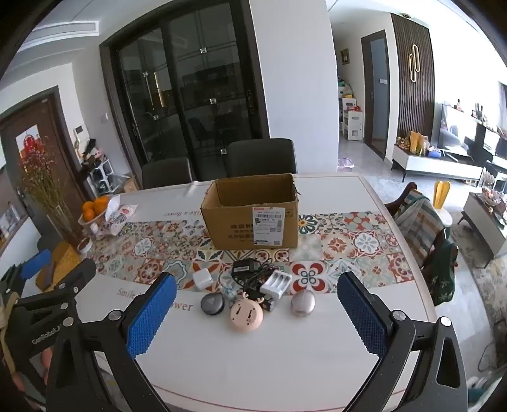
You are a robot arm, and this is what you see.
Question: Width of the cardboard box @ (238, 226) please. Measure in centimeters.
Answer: About 22.7 centimeters across.

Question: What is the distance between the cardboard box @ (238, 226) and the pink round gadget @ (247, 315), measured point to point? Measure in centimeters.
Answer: Somewhere around 21.6 centimeters.

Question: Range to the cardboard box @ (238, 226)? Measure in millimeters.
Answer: The depth is 483 millimeters.

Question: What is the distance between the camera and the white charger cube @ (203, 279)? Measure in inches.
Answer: Roughly 17.5 inches from the viewpoint.

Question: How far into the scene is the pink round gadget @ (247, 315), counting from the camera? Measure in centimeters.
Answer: Close to 35.7 centimeters.

